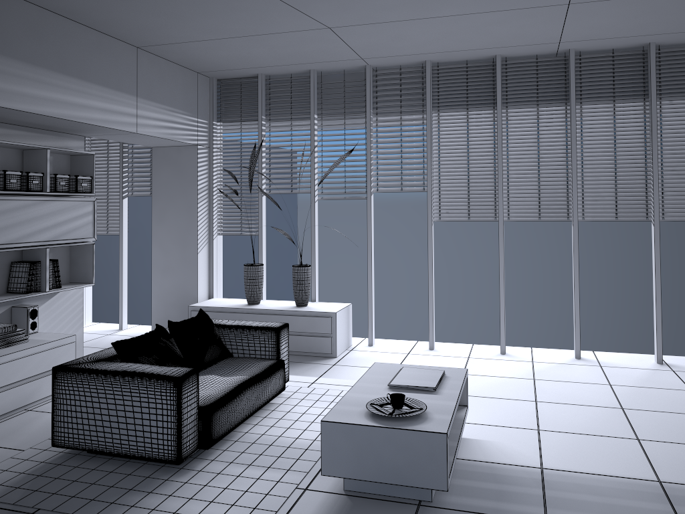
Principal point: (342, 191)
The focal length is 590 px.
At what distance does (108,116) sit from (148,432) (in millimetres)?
2976

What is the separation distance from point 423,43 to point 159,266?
3874 mm

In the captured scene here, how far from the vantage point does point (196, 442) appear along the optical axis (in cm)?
345

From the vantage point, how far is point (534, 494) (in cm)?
305

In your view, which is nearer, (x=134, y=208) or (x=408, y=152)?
(x=408, y=152)

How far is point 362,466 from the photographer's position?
2982mm

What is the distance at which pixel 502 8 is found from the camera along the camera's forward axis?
466 cm

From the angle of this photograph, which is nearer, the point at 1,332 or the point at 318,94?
the point at 1,332

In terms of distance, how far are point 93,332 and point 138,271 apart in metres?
6.48

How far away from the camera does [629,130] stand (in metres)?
5.79

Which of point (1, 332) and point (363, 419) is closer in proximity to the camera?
point (363, 419)

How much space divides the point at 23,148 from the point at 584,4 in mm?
4706

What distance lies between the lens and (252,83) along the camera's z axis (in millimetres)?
7212

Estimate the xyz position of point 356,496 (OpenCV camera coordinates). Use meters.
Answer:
(0.07, 1.57, 3.04)

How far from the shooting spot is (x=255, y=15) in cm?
477

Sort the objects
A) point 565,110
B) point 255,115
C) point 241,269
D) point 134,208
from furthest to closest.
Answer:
point 241,269, point 134,208, point 255,115, point 565,110

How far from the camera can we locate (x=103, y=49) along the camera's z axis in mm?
5225

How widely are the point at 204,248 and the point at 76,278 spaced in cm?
157

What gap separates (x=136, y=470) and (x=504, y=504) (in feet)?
6.65

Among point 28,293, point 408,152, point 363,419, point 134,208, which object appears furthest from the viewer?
point 134,208

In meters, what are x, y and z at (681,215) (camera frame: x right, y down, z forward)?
(3.25, 0.23, 5.64)

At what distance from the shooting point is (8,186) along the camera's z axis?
4619 mm

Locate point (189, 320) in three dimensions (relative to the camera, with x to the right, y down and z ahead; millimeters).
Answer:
(-1162, 984, 4482)
